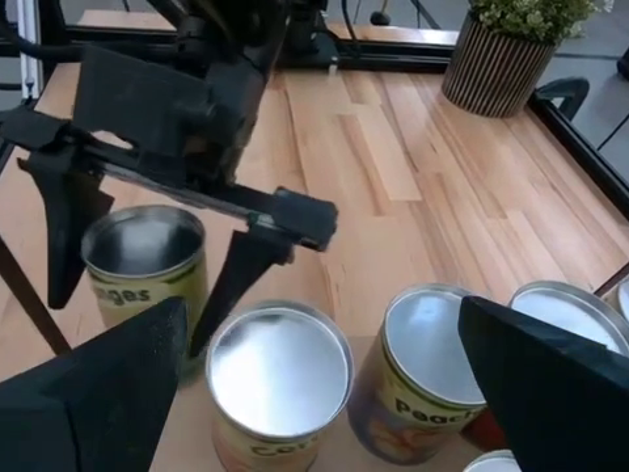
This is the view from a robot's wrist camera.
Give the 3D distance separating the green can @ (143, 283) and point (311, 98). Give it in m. approx. 0.47 metres
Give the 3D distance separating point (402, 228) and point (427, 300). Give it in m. approx. 0.24 metres
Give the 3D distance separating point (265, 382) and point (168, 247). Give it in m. approx. 0.09 metres
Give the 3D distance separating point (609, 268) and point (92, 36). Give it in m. approx. 0.76 metres
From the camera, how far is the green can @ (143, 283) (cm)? approx. 21 centimetres
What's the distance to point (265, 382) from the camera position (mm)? approx. 190 millimetres
